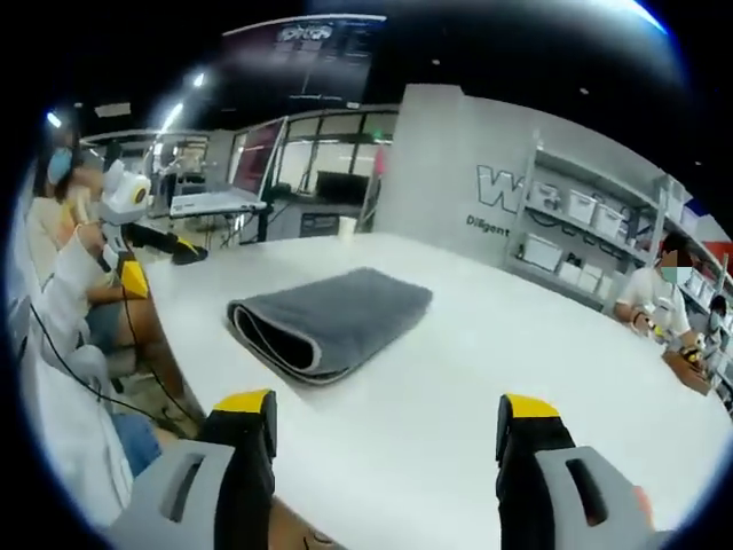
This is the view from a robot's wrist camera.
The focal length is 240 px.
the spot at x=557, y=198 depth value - 168.8 cm.
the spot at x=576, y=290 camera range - 180.4 cm.
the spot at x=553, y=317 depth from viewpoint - 61.0 cm.
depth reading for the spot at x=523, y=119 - 194.6 cm.
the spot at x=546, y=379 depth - 31.5 cm.
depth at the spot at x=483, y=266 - 106.5 cm.
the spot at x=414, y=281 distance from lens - 63.6 cm.
